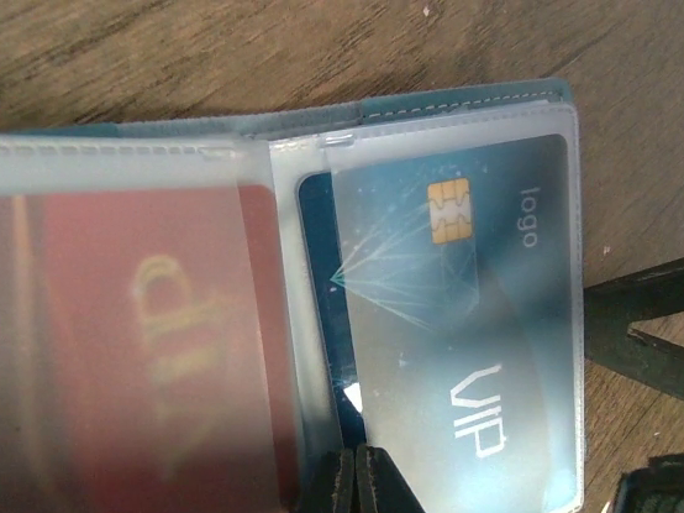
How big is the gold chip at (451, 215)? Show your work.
Physical size ≈ 1.1 cm
Opposite edges: (447, 181), (454, 240)
Size in the image = √((454 − 447)² + (240 − 181)²) = 59 px
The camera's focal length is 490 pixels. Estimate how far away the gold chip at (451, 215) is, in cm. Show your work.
Depth = focal length × physical size / size in the image = 490 × 1.1 / 59 = 9.1 cm
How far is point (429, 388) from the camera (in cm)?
9.5
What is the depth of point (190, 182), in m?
0.06
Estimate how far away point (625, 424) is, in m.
0.16
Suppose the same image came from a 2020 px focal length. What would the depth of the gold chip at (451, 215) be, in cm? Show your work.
Depth = focal length × physical size / size in the image = 2020 × 1.1 / 59 = 37.7 cm
